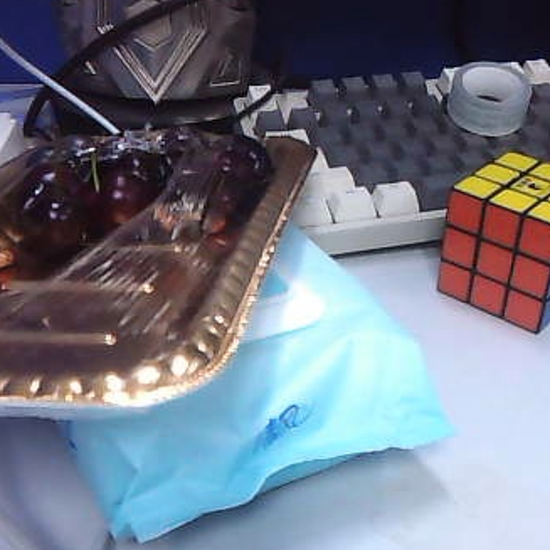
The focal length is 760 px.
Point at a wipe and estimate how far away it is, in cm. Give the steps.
Location: (325, 384)
Endpoints: (72, 443), (394, 322)
Size in the image = √((394 - 72)² + (443 - 322)²) = 344 px
True size ≈ 11.1 cm
Depth = focal length × true size / size in the image = 760 × 11.1 / 344 = 24.5 cm
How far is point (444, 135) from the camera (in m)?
0.423
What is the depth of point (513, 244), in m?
0.333
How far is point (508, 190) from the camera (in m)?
0.338
